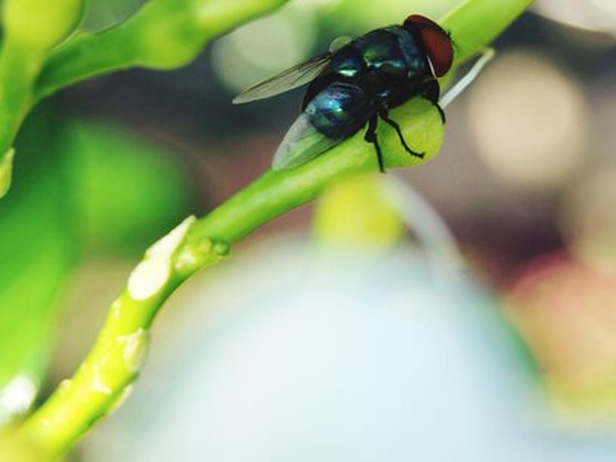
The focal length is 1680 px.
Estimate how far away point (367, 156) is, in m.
0.067
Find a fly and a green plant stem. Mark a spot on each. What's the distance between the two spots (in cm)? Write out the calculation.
Fly: pixel (359, 88), depth ~ 8.3 cm
Green plant stem: pixel (472, 28), depth ~ 6.9 cm
Offset across the image ~ 0.5 cm
Depth offset = 8.3 - 6.9 = 1.4 cm
Straight-line distance = sqrt(offset across the image**2 + depth offset**2) = sqrt(0.5**2 + 1.4**2) = 1.5 cm
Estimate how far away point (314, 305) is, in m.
0.123
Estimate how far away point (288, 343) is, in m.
0.124
